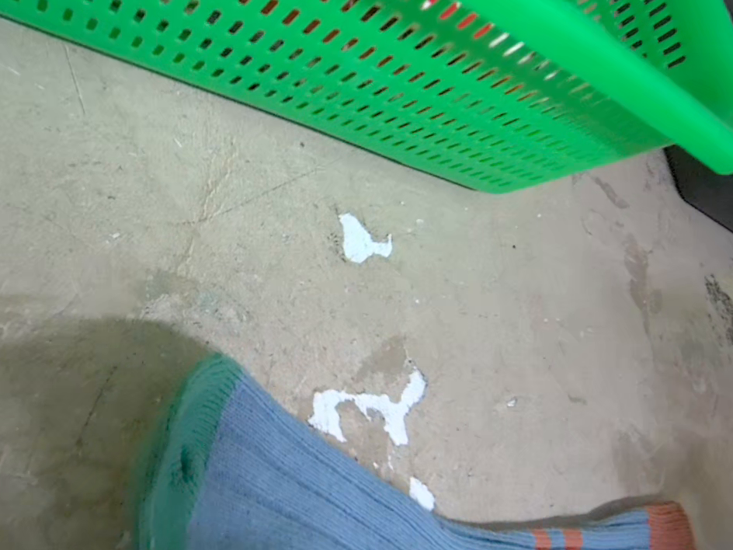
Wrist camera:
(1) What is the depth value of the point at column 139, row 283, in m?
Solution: 0.149 m
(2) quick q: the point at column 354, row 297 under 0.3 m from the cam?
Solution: yes
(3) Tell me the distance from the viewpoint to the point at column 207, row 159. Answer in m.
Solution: 0.186 m
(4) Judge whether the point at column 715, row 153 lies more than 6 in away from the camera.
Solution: yes
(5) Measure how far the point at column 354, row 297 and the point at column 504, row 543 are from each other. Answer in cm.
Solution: 10.4 cm
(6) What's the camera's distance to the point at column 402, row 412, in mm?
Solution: 212 mm
